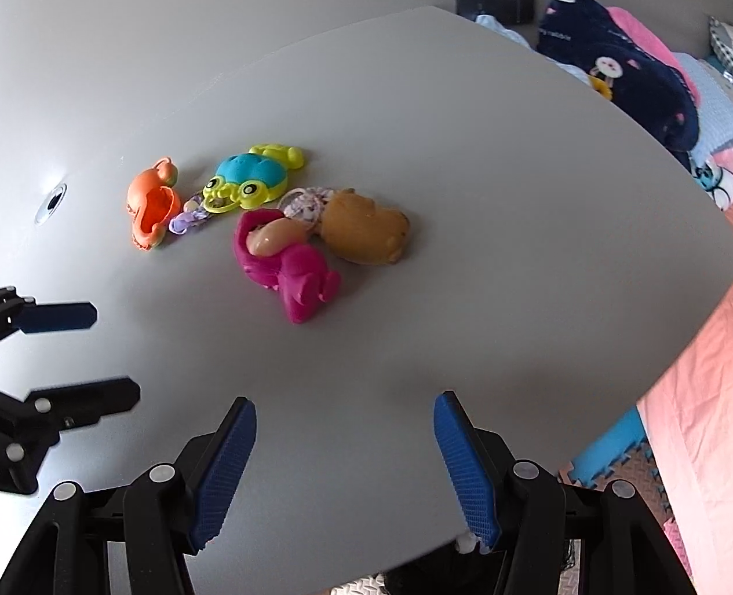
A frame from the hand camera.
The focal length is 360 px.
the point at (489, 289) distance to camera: 0.178 meters
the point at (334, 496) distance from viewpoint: 0.143 meters
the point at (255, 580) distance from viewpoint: 0.126 meters
